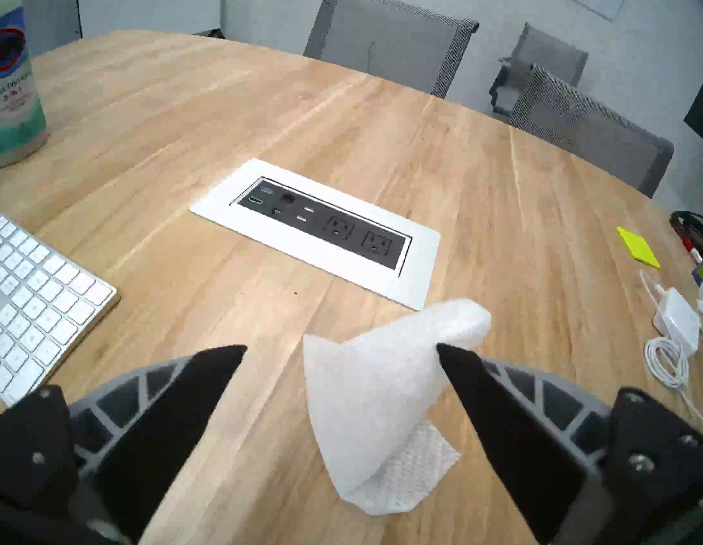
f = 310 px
(1) Please identify which of the point at (270, 466) and the point at (286, 343) is nearest the camera.
Solution: Looks like the point at (270, 466).
(2) If I'm looking through this camera, how far away is the point at (88, 234) (cm)?
Solution: Somewhere near 25.0 cm.
(3) Please estimate how far the point at (166, 359) lies from the point at (248, 32). Answer in cm.
Solution: It comes to 290.3 cm.
(4) Camera distance of the point at (293, 228) (cm)?
Solution: Depth: 30.9 cm.
